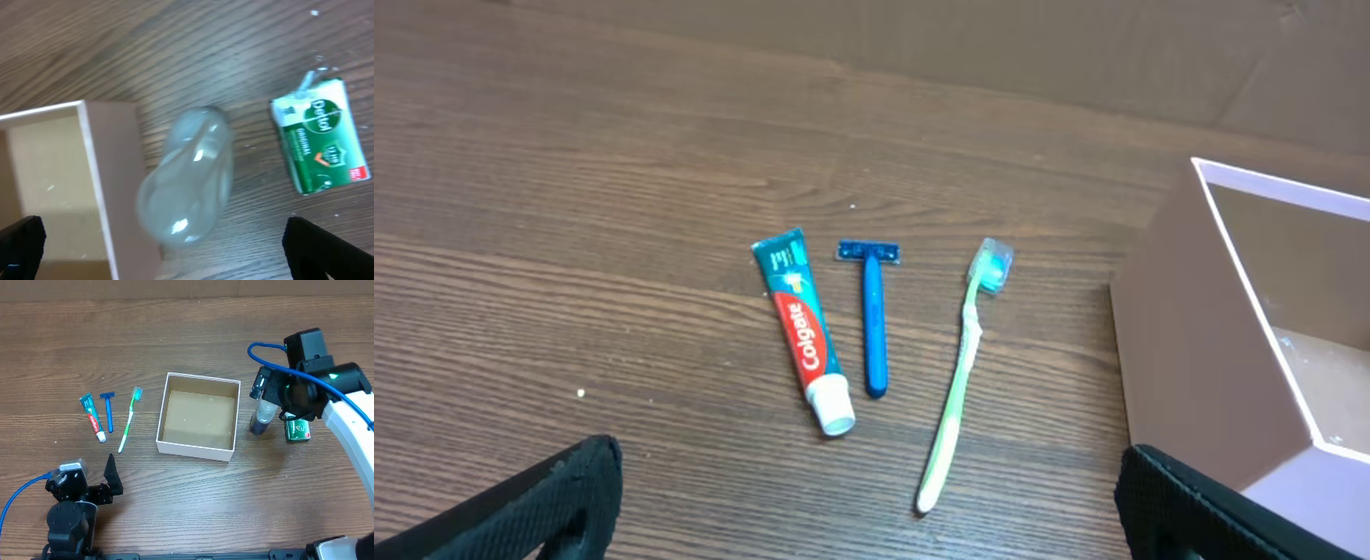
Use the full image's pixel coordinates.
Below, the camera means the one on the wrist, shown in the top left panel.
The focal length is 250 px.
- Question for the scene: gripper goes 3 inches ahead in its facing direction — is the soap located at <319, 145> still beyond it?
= yes
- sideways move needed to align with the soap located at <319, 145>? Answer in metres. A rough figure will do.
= right 0.13
